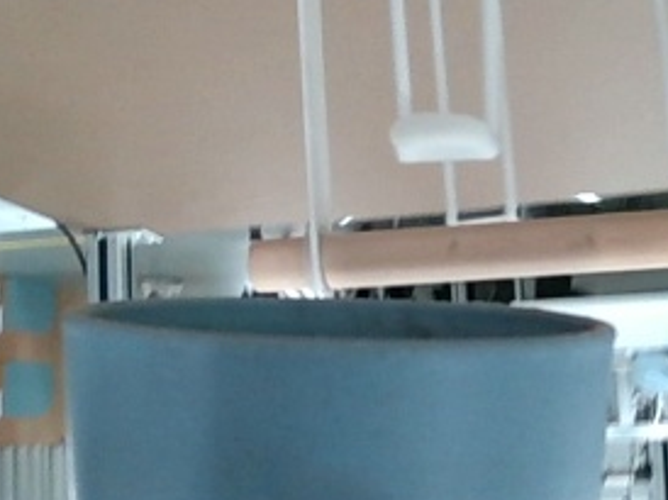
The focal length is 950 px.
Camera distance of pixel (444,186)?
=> Pixel (444,186) sits about 83.7 cm away.
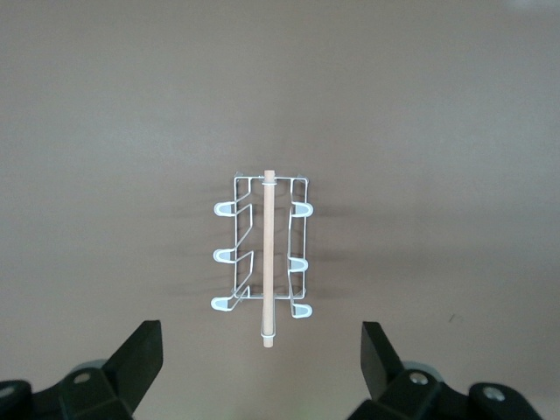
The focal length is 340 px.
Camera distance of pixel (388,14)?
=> Pixel (388,14) sits about 59.2 cm away.
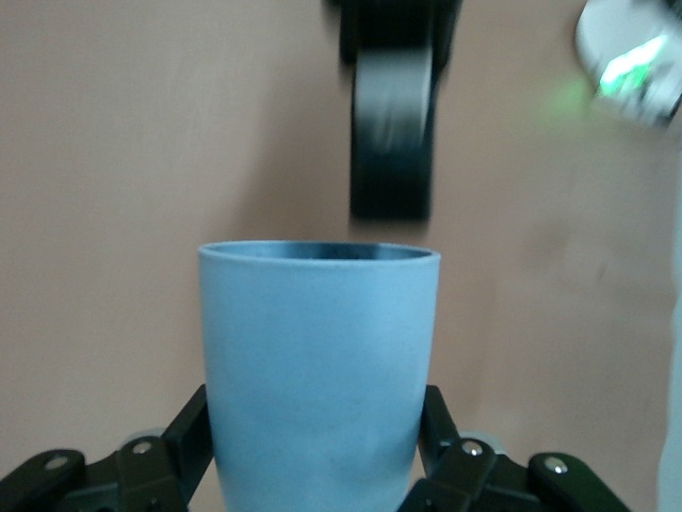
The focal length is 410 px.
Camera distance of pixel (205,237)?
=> Pixel (205,237) sits about 45.2 cm away.
